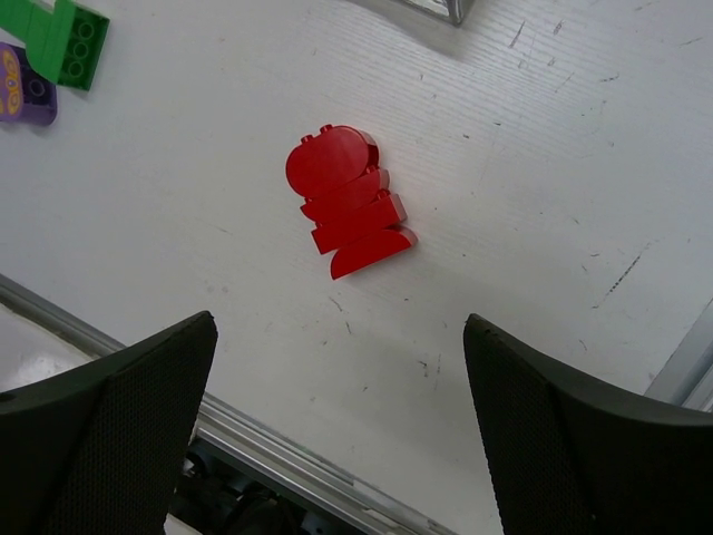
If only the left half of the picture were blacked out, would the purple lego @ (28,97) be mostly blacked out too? yes
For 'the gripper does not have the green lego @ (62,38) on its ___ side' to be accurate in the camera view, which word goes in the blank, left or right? right
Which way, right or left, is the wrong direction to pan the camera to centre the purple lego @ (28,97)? right
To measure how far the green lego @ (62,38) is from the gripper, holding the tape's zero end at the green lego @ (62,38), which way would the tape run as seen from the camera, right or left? right
